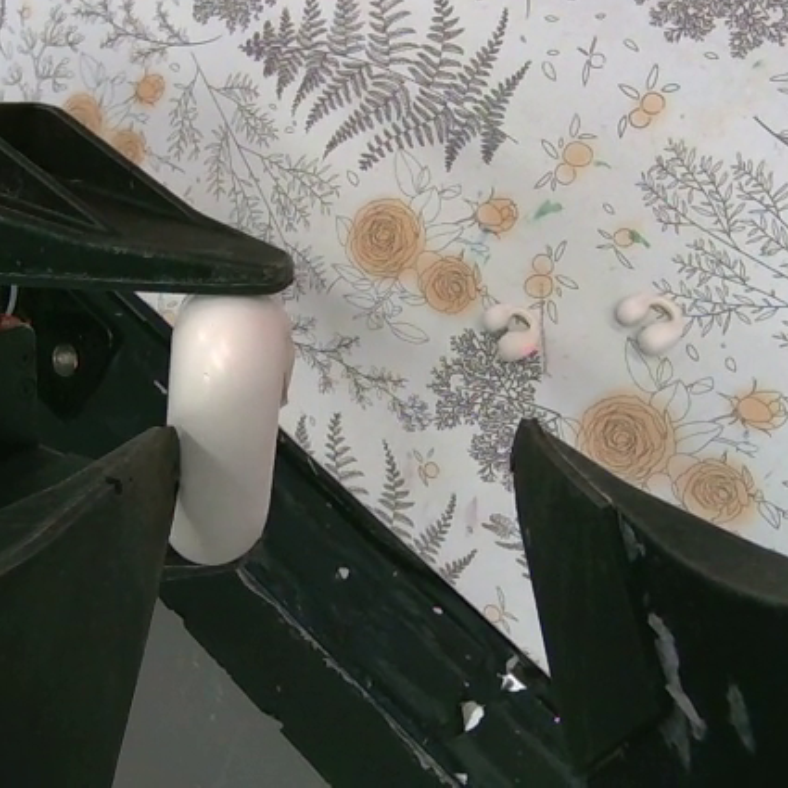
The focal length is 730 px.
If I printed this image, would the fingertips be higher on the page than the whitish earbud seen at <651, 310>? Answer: no
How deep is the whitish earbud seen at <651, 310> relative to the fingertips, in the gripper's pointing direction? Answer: around 0.13 m
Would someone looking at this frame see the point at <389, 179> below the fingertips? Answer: no
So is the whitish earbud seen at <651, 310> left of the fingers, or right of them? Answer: right
